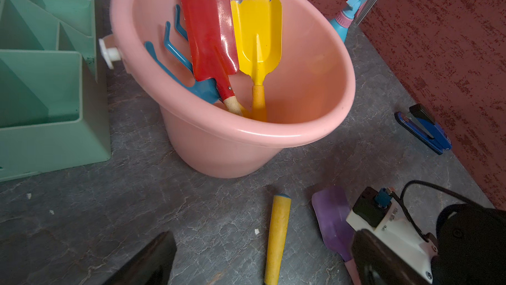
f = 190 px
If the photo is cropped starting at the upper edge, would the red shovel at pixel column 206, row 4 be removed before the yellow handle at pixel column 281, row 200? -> yes
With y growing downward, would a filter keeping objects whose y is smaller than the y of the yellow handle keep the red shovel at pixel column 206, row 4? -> yes
